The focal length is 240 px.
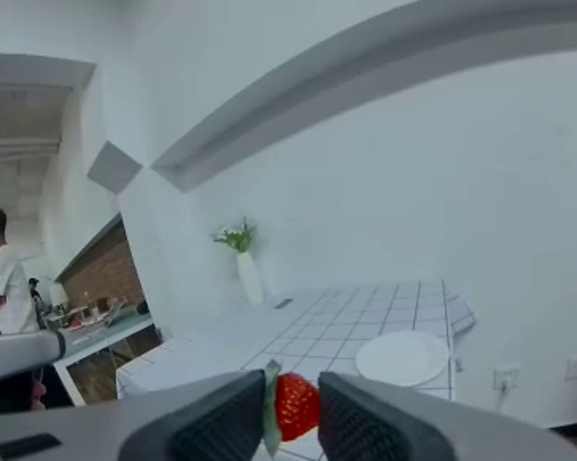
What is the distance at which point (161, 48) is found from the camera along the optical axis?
0.88 metres

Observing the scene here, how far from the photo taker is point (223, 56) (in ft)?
2.33

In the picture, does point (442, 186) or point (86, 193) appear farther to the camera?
point (86, 193)

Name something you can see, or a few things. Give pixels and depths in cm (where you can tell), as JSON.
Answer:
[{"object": "white plate", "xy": [402, 358], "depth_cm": 34.0}, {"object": "red strawberry", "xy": [294, 406], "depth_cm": 9.3}, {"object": "grid-patterned tablecloth", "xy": [339, 323], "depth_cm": 55.0}, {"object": "person", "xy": [7, 285]}]

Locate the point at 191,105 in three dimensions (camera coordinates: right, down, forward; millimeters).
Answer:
(-357, -466, 812)

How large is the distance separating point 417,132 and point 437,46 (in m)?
0.27

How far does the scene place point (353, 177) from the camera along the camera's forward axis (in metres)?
0.72

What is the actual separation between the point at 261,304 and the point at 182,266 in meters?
0.43

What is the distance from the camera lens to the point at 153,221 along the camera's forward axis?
1000mm

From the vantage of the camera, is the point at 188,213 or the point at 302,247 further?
the point at 188,213

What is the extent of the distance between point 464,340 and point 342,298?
1.373ft

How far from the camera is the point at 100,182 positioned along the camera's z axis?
1.09 meters

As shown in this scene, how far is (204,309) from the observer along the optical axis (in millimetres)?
1067

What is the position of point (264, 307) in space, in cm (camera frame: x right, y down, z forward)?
(-8.6, 27.4, 82.2)

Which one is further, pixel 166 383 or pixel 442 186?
pixel 442 186

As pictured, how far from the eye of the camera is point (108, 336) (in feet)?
3.41

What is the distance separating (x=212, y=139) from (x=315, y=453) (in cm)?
104.6

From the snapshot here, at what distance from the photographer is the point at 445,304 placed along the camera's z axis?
48.1 centimetres
